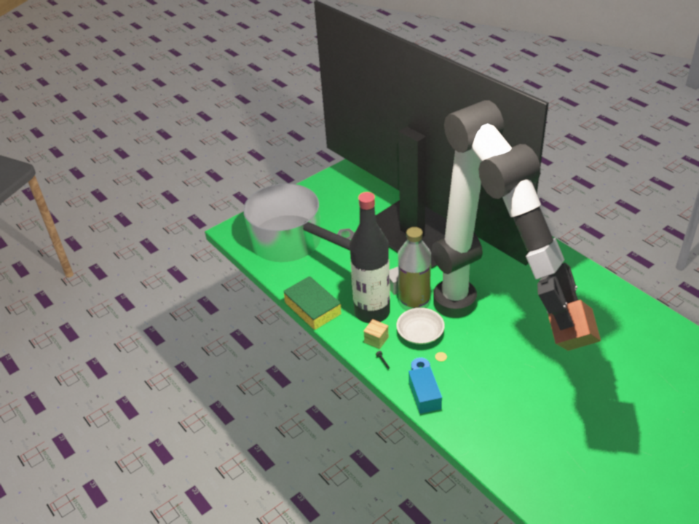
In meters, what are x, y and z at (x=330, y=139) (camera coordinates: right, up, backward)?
(-0.045, 0.295, -1.950)

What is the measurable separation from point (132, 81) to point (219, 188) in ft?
3.323

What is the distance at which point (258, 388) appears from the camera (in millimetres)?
2435

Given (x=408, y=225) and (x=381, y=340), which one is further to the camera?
(x=408, y=225)

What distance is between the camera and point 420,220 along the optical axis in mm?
1807

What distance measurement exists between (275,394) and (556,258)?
1.284 m

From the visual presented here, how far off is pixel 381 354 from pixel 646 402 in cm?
49.9

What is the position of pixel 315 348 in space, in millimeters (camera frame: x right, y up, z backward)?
(-106, -270, -2543)

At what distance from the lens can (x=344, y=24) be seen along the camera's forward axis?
1.691 metres

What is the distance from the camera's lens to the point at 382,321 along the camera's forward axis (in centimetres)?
167.6

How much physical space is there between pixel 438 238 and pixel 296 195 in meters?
0.346

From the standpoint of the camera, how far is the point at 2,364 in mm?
2563

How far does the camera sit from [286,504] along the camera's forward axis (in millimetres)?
2143

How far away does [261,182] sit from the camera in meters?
3.200

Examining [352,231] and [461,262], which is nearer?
[461,262]

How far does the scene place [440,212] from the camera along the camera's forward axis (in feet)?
5.789
